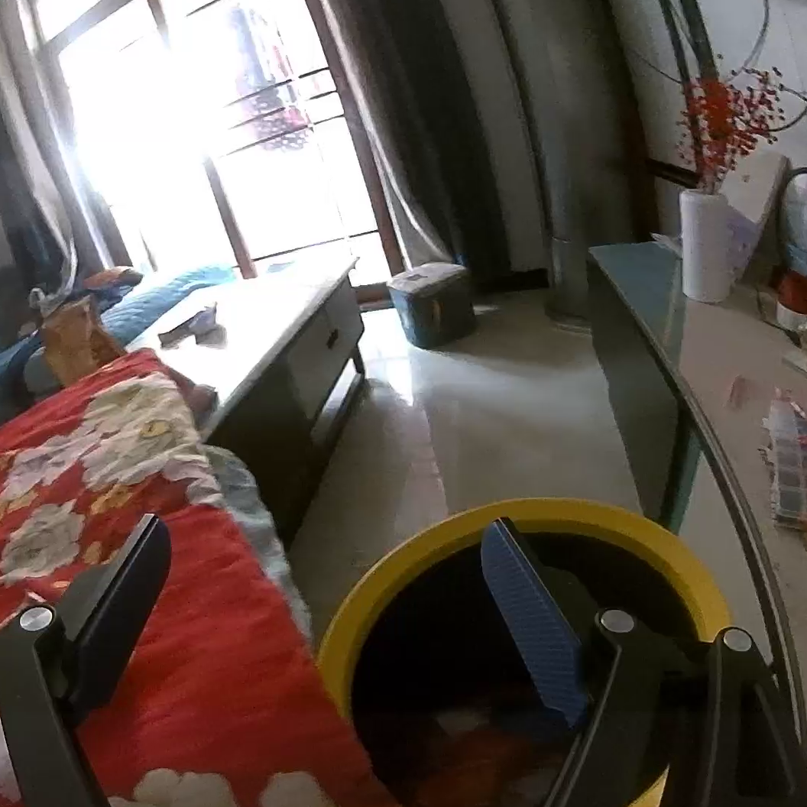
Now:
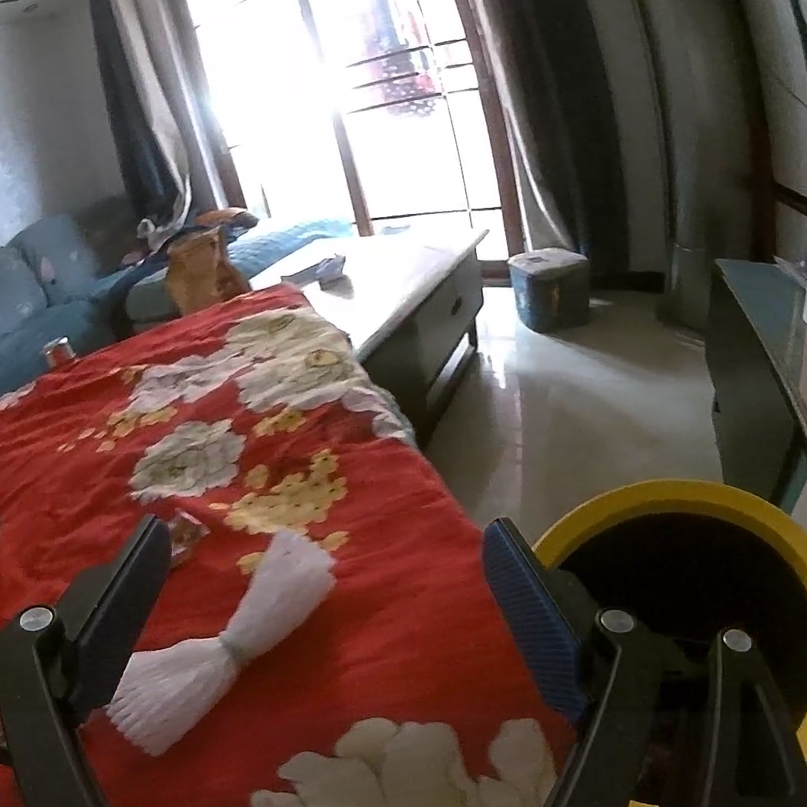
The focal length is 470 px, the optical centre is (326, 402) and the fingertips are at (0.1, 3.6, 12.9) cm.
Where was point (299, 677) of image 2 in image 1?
[111, 732]
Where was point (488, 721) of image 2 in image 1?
[260, 773]
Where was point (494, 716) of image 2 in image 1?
[267, 768]
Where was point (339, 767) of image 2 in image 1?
out of view
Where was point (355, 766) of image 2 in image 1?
out of view
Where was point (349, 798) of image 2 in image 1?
out of view
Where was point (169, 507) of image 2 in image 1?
[23, 588]
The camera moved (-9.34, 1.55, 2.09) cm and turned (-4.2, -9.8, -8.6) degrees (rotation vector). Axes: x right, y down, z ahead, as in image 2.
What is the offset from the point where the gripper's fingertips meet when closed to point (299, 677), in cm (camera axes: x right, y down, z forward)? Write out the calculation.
Same point in image 1: (111, 732)
Lens distortion: too large to triangulate
Depth ≈ 19.6 cm
Right of the camera ≈ -1.3 cm
Down from the camera ≈ 13.1 cm
From the fingertips = (right, down, depth) - fingertips = (-1.3, 13.1, 19.6) - (0.1, 3.6, 12.9) = (-1.4, 9.5, 6.7) cm
Would closing now pinch that exact spot? no
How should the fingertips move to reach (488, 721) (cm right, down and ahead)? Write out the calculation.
Same point in image 1: (260, 773)
Lens distortion: too large to triangulate
Depth ≈ 15.5 cm
Right of the camera ≈ 6.8 cm
Down from the camera ≈ 13.4 cm
From the fingertips = (right, down, depth) - fingertips = (6.8, 13.4, 15.5) - (0.1, 3.6, 12.9) = (6.7, 9.8, 2.6) cm
Would closing now pinch that exact spot? no
